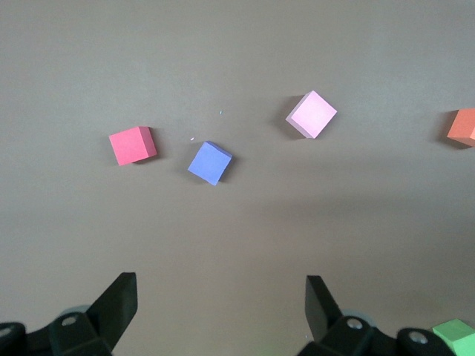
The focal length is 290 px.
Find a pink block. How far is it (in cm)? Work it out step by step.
Position in the image: (312, 113)
Edge pixels: (298, 130), (324, 100)
Apparent size = sqrt((324 - 298)^2 + (130 - 100)^2) = 40 px
True size: about 7.1 cm
Distance from the camera = focal length * true size / apparent size = 290 * 7.1 / 40 = 51.5 cm
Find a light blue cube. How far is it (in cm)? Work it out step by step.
Position in the image: (211, 159)
Edge pixels: (201, 177), (219, 147)
Apparent size = sqrt((219 - 201)^2 + (177 - 147)^2) = 35 px
True size: about 6.5 cm
Distance from the camera = focal length * true size / apparent size = 290 * 6.5 / 35 = 53.9 cm
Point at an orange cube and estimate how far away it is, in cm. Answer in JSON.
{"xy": [462, 130], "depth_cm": 55.6}
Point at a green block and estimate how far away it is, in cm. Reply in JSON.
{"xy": [454, 331], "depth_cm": 62.7}
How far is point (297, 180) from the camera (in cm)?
60.4
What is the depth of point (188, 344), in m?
0.663
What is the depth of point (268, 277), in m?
0.637
